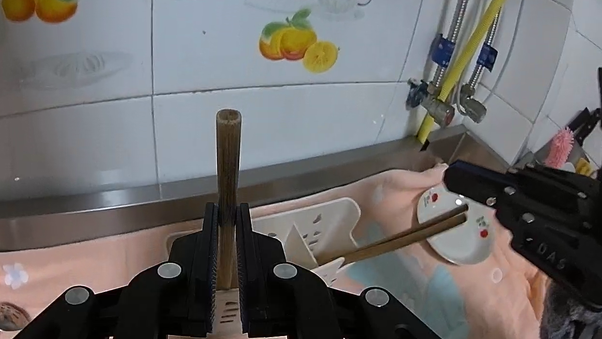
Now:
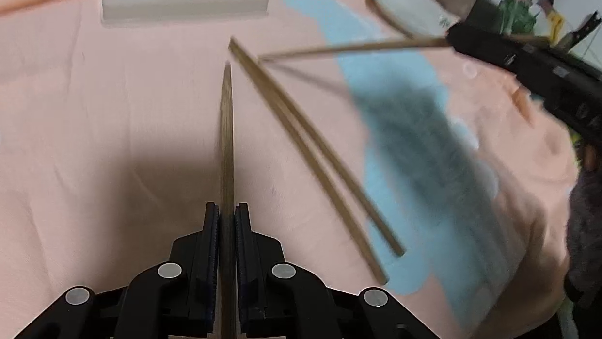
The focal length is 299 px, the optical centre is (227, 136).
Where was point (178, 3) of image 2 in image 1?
hidden
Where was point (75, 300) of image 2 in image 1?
on the gripper
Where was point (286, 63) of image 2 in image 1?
out of view
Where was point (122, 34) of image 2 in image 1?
out of view
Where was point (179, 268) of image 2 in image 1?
on the gripper
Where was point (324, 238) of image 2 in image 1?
out of view
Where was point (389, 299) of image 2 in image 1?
on the gripper
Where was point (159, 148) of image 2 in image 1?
out of view
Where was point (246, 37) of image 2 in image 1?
out of view
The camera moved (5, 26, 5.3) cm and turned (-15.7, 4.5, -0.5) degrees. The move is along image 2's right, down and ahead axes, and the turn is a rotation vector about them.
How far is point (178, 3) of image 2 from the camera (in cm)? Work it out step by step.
Match in image 1: hidden, so can't triangulate
Estimated depth ≈ 28.2 cm
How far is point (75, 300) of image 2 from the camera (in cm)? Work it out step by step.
Match in image 1: it moves with the camera, so can't triangulate
Estimated depth ≈ 5.9 cm
